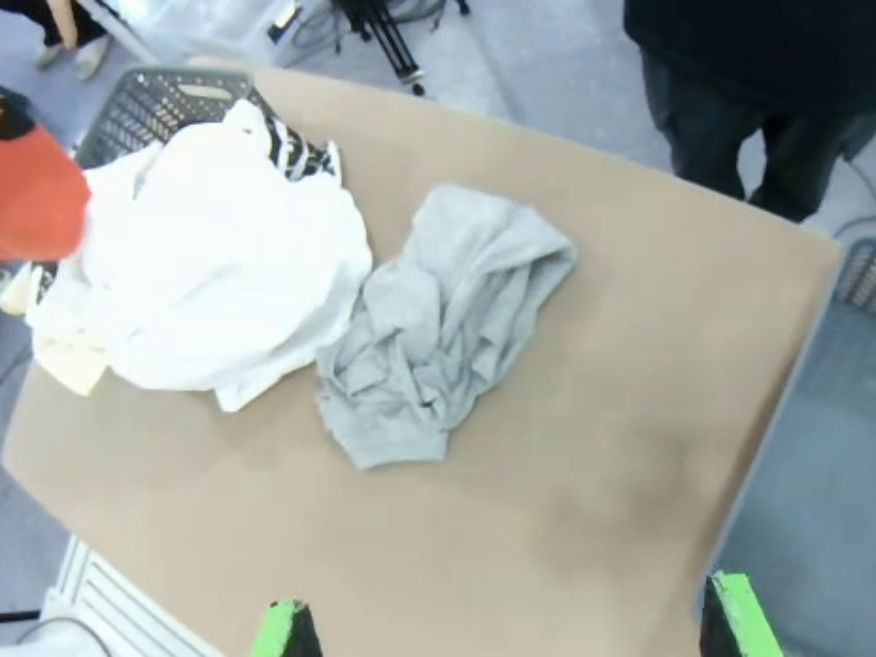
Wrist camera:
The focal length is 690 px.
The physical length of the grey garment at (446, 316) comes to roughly 264 millimeters.
